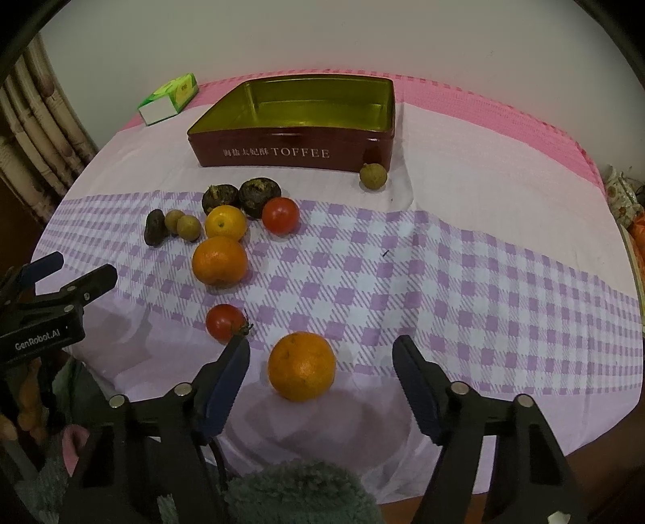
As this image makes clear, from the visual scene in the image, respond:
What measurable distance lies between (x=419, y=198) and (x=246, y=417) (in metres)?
0.236

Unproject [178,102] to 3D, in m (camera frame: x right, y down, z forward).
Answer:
(-0.304, -0.366, 0.372)

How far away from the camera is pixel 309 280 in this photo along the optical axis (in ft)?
0.622

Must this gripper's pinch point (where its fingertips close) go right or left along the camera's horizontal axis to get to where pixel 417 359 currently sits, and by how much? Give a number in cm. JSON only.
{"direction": "right", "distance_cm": 3.7}

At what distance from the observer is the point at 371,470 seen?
123 millimetres

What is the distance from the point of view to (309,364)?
0.130m

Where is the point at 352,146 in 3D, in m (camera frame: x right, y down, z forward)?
(0.030, -0.121, 0.212)

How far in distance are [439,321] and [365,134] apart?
16.9 cm

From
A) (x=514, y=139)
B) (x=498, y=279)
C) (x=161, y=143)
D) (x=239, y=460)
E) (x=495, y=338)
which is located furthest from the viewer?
(x=161, y=143)

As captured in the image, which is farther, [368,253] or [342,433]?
[368,253]

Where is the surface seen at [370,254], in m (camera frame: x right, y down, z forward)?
(0.039, -0.016, 0.195)

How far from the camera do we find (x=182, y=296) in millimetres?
191

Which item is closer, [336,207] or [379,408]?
[379,408]

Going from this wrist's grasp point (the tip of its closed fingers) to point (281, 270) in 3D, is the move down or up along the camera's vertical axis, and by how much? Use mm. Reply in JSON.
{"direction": "up", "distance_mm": 39}

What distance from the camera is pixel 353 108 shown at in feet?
1.009

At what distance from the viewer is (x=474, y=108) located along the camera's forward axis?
314 mm

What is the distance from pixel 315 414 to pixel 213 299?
11.8 centimetres

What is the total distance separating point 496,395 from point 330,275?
0.163 meters

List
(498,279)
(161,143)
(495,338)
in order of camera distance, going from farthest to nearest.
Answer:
(161,143) → (498,279) → (495,338)

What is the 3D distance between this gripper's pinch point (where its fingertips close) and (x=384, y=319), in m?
0.059

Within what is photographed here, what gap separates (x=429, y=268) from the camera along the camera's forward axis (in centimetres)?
17.5

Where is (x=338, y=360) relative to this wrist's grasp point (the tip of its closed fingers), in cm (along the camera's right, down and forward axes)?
(1.1, 2.2, 3.3)

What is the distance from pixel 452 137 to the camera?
269 mm

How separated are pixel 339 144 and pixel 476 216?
5.96 inches

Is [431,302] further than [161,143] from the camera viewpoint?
No

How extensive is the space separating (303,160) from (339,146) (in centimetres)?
4.3

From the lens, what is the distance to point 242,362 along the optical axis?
101mm
